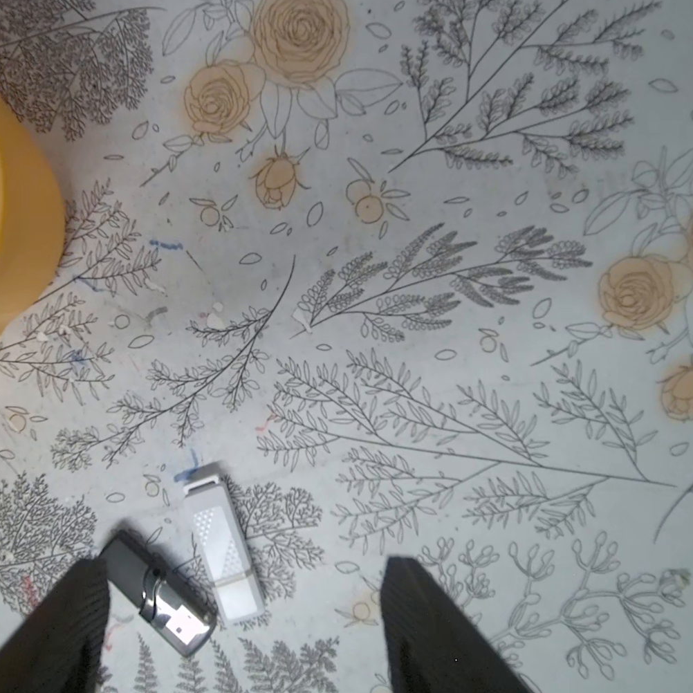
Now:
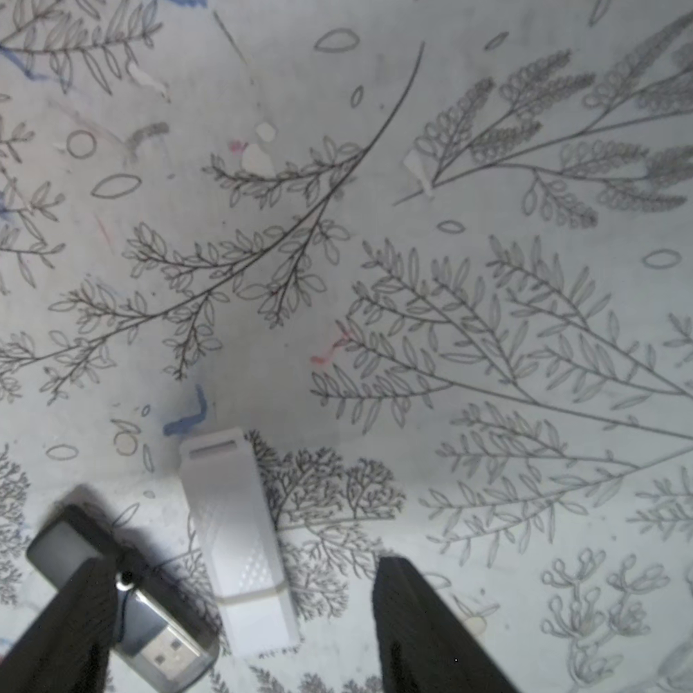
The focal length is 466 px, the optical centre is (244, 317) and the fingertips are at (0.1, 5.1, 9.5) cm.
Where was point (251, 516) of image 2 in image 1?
[226, 527]
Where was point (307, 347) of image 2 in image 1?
[252, 422]
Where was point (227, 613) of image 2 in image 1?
[220, 600]
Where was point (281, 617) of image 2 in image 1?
[251, 594]
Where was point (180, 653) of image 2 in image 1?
[191, 625]
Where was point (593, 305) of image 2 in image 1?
[412, 384]
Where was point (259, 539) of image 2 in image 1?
[232, 541]
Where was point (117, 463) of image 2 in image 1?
[148, 502]
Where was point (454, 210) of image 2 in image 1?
[324, 338]
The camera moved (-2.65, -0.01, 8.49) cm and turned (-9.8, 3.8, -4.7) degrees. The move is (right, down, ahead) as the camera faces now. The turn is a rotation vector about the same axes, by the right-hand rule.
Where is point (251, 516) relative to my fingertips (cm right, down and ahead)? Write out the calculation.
Match in image 1: (226, 527)
Lens distortion: small, but non-square pixels can throw off triangulation
Estimated depth ≈ 10.8 cm
Right of the camera ≈ 0.2 cm
Down from the camera ≈ 4.3 cm
Offset = (right, down, depth) - fingertips = (0.2, 4.3, 10.8) - (0.1, 5.1, 9.5) = (0.1, -0.8, 1.3) cm
Between the fingers? maybe
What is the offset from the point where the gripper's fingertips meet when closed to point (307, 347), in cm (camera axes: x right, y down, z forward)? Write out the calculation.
Match in image 1: (252, 422)
Lens distortion: small
Corrected for the turn = (252, 422) rotated by (9.8, -3.8, 4.7) degrees = (216, 340)
Shift in x = 216 - 307 = -91 px
Pixels from centre = 216 - 244 = -28 px
Depth = (focal length · move right - pixels from centre · move ahead) / shift = (466 · (-2.65) - (-28) · 8.49) / (-91) = (-1234.9 - (-237.72)) / (-91) = -997.18 / (-91) = 11.0 cm
Right of the camera = (x - centre x) · depth / focal length = (307 - 244) · 11.0 / 466 = 1.5 cm
Down from the camera = (y - centre y) · depth / focal length = (347 - 317) · 11.0 / 466 = 0.7 cm
Offset = (right, down, depth) - fingertips = (1.5, 0.7, 11.0) - (0.1, 5.1, 9.5) = (1.4, -4.4, 1.5) cm
Between the fingers? no
